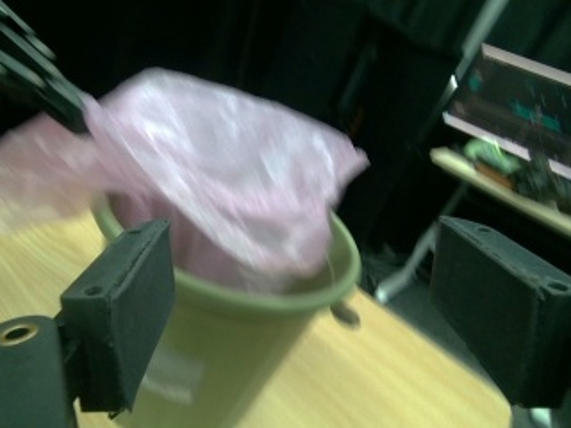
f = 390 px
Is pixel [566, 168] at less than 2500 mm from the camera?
yes
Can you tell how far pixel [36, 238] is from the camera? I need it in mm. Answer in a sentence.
Pixel [36, 238] sits 473 mm from the camera.
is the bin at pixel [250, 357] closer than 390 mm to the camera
yes
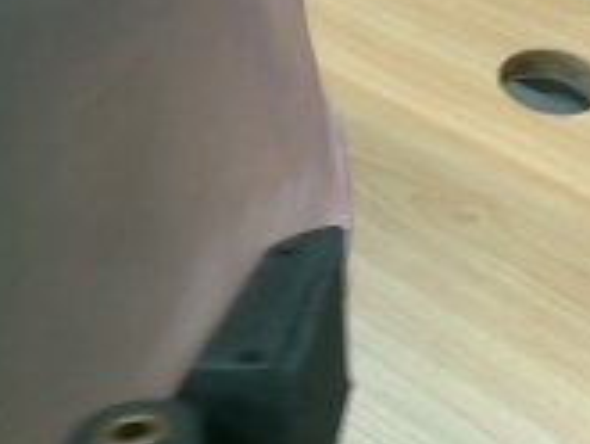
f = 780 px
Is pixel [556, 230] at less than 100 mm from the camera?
no
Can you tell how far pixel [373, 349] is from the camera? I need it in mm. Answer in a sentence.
Pixel [373, 349] sits 258 mm from the camera.
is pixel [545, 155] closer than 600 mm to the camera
yes
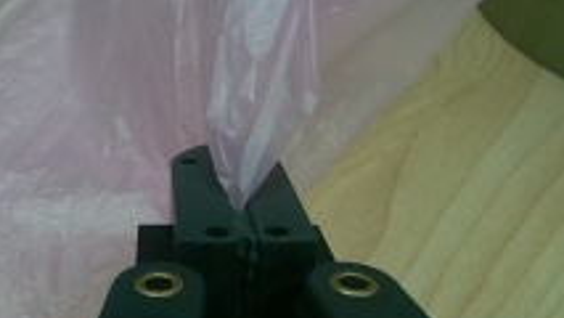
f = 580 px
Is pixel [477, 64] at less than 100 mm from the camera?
no
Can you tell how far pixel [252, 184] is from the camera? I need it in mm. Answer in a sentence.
Pixel [252, 184] sits 100 mm from the camera.
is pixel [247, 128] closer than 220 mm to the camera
yes
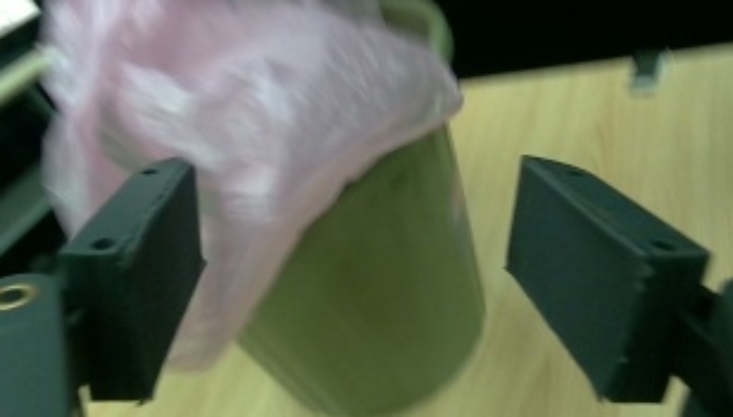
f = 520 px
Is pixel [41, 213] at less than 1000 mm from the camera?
no
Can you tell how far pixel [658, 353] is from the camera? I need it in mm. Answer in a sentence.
Pixel [658, 353] sits 80 mm from the camera.
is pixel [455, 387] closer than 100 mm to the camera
no
